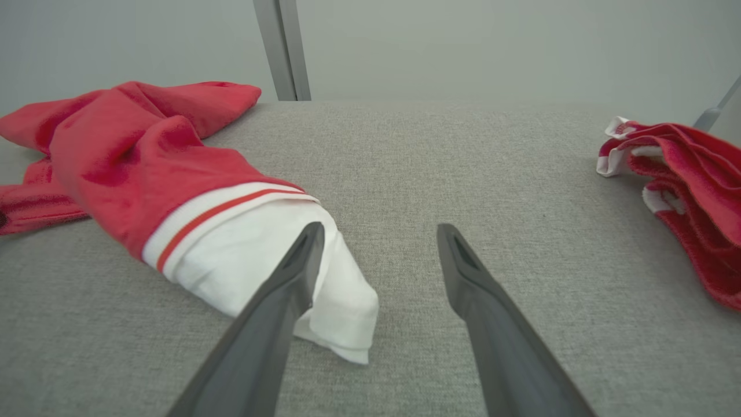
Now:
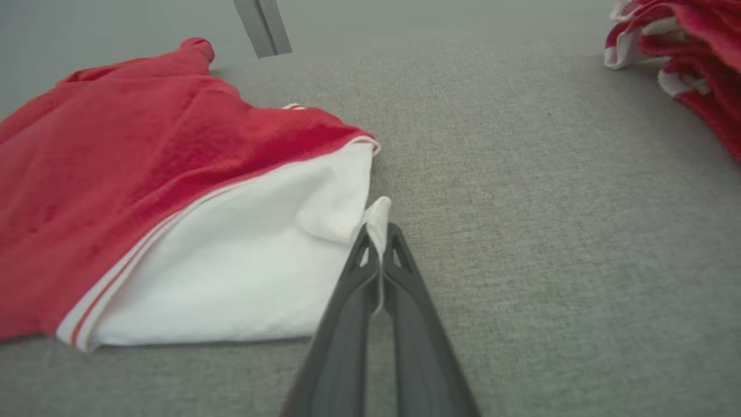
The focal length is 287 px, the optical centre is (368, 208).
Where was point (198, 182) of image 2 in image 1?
hidden
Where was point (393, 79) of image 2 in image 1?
[406, 154]
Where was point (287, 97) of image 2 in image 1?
[307, 155]
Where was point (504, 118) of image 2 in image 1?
[503, 213]
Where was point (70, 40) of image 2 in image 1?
[97, 47]
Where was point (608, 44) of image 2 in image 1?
[601, 153]
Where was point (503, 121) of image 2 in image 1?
[503, 216]
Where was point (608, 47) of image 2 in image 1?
[601, 156]
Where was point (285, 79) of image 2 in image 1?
[306, 135]
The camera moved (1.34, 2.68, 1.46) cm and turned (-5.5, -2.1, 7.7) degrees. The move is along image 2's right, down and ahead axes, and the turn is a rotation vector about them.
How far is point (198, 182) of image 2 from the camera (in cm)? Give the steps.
Same point in image 1: hidden, so can't triangulate
Estimated depth ≈ 13.9 cm
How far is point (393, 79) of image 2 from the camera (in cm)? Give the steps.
Same point in image 1: (406, 154)
Lens distortion: small
With the camera's turn undone = (406, 154) rotated by (5.5, 2.1, -7.7) degrees = (408, 119)
Disparity in y = 119 - 79 = 40 px
Pixels from centre = 119 - 208 = -89 px
Depth = (focal length * move down - pixels from centre * move ahead) / disparity = (287 * 2.68 - (-89) * 1.46) / 40 = (769.16 - (-129.94)) / 40 = 899.1 / 40 = 22.5 cm
